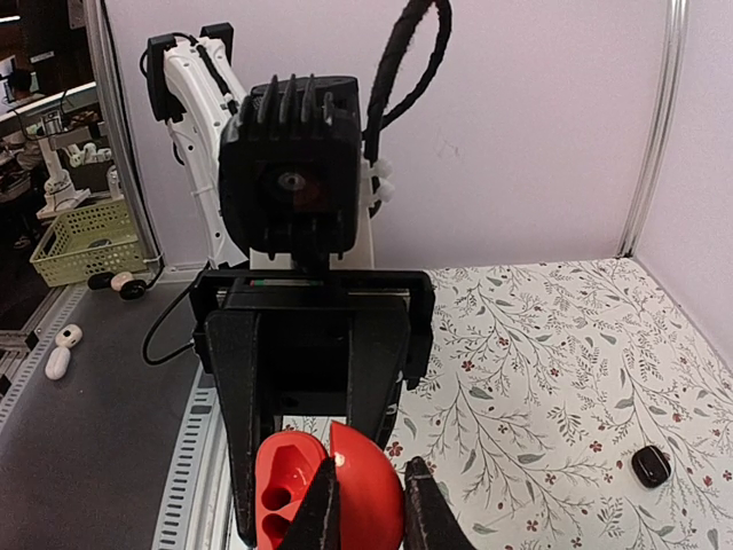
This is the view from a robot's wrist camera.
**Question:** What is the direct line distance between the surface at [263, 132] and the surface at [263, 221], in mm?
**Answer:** Around 36 millimeters

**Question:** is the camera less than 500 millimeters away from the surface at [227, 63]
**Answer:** Yes

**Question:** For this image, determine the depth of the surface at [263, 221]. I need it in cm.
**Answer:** Around 12 centimeters

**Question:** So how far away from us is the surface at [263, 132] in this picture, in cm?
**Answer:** Around 9 centimeters

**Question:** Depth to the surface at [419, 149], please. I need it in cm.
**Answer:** Around 64 centimeters

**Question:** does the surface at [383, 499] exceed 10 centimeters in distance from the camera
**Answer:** No

